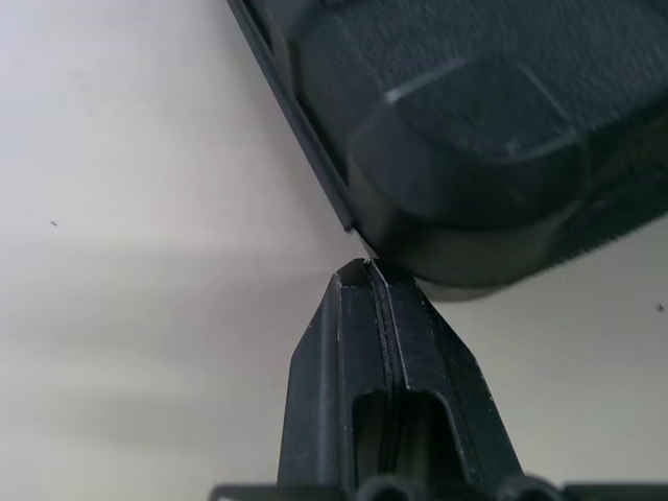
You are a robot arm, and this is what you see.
Question: Depth to pixel x=422, y=327, please.
Options: 289 mm | 141 mm | 69 mm
Answer: 69 mm

Question: Depth to pixel x=404, y=409, please.
Options: 449 mm | 61 mm | 231 mm | 118 mm
Answer: 61 mm

Question: Depth to pixel x=425, y=277, please.
Options: 56 mm | 90 mm | 145 mm
Answer: 90 mm

Question: Depth to pixel x=423, y=309, please.
Options: 72 mm | 136 mm
Answer: 72 mm

Question: Depth to pixel x=405, y=461, please.
Options: 104 mm | 64 mm
Answer: 64 mm

Question: Depth to pixel x=413, y=363, please.
Options: 102 mm | 63 mm
Answer: 63 mm

Question: Please report the distance between the lens and pixel x=399, y=431.
Options: 63 mm | 43 mm
Answer: 63 mm

